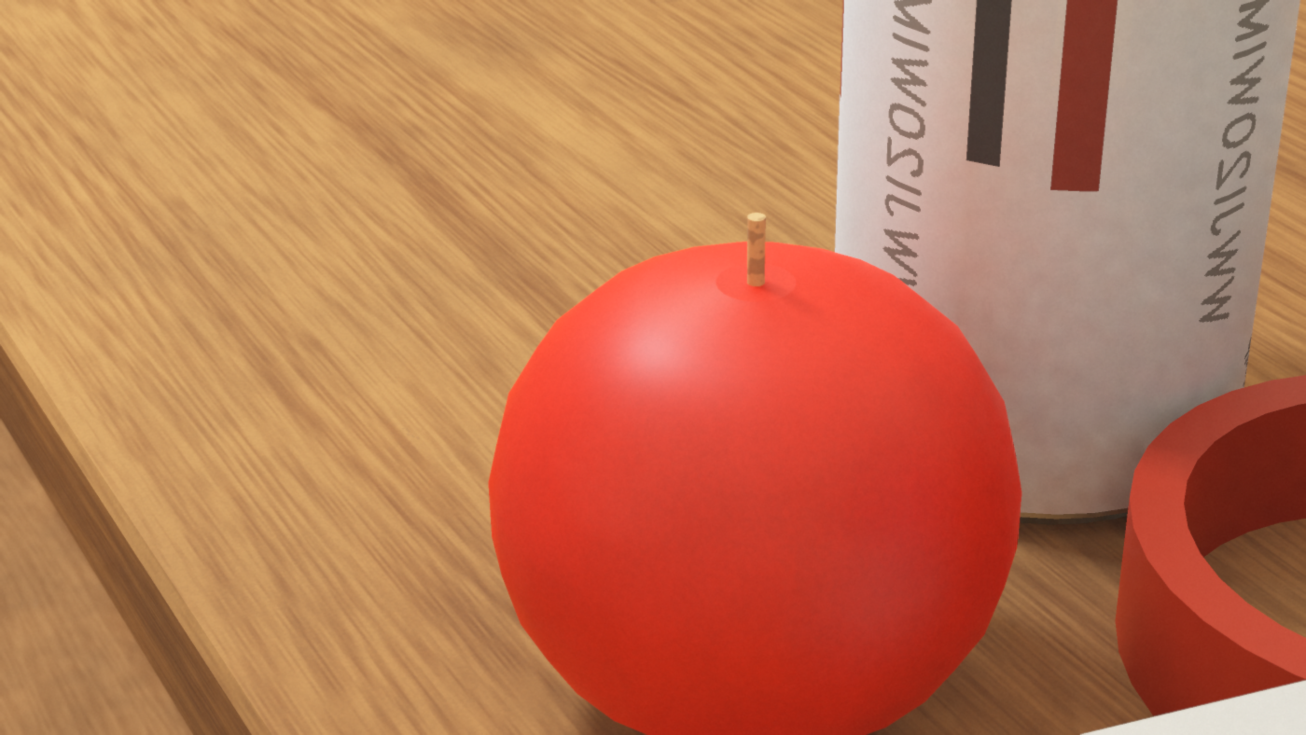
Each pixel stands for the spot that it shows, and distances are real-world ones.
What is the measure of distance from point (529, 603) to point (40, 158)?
0.253 meters

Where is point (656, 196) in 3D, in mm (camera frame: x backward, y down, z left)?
(-491, -38, -1)

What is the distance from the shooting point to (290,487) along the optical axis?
1.291 ft

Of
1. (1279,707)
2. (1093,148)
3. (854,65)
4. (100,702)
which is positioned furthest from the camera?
(100,702)

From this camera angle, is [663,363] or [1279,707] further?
[663,363]

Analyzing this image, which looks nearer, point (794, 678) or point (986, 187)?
point (794, 678)

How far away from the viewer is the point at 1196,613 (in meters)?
0.319

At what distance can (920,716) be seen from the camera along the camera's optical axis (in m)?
0.337

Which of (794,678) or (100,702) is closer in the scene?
(794,678)

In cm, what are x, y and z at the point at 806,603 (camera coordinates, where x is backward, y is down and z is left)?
(-28.9, 3.1, -2.0)

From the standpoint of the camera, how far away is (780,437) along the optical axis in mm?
289

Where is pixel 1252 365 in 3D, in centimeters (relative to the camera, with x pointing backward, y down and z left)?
(-42.5, 0.0, -11.5)

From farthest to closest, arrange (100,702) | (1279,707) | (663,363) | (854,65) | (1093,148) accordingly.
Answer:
1. (100,702)
2. (854,65)
3. (1093,148)
4. (663,363)
5. (1279,707)

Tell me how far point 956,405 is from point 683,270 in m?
0.043

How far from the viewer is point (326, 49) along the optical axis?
0.566m

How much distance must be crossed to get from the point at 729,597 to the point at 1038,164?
9.5cm

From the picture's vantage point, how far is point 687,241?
1.550ft

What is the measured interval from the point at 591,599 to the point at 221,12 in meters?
0.336

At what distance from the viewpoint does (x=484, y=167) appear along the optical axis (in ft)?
1.657

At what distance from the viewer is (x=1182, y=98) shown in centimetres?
33.7

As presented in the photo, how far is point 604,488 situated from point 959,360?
2.14 inches

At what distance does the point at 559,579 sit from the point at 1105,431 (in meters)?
0.111

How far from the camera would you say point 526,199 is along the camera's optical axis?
491mm
